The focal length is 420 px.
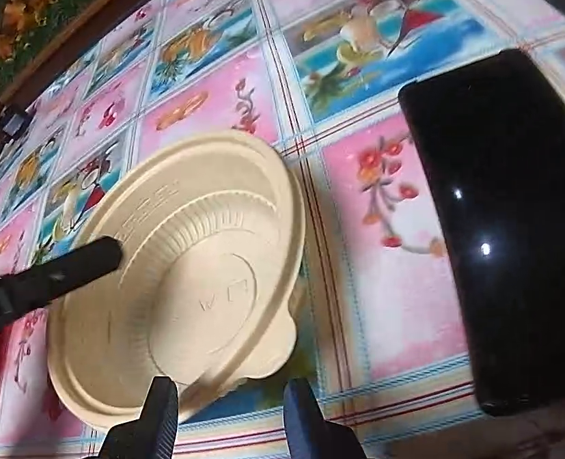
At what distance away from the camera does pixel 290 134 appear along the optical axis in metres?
0.246

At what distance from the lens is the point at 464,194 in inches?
6.34

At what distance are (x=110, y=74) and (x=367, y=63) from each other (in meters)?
0.412

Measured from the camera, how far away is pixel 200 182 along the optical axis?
0.207m

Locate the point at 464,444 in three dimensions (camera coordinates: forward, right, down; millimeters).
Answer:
(118, 64, 69)

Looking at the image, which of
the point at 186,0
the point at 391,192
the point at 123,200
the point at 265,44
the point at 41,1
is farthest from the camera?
the point at 41,1

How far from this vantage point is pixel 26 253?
1.207 ft

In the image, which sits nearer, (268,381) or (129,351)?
(268,381)

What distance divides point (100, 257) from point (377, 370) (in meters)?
0.134

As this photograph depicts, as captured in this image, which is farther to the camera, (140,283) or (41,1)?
(41,1)

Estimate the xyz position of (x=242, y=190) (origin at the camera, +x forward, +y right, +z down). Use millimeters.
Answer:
(199, -19, -18)

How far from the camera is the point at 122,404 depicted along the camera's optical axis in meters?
0.160

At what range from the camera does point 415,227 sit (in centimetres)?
17.3

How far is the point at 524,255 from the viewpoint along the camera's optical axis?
0.135 m

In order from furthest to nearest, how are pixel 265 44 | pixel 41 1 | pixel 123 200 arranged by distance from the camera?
pixel 41 1 > pixel 265 44 > pixel 123 200

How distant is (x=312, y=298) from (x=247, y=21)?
304 mm

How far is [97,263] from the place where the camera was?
7.23 inches

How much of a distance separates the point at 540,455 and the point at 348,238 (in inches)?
4.77

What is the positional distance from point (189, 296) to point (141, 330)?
3.2 centimetres

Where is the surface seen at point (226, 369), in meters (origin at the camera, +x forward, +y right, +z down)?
(0.129, -0.018, 0.045)

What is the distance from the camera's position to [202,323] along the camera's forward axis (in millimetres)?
190

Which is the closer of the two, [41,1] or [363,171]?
[363,171]

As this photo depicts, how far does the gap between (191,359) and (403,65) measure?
0.200 metres
